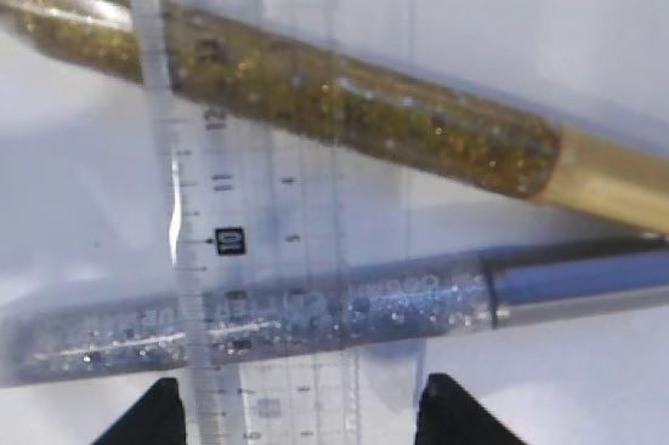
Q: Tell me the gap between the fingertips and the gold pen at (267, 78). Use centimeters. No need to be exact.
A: Around 6 cm.
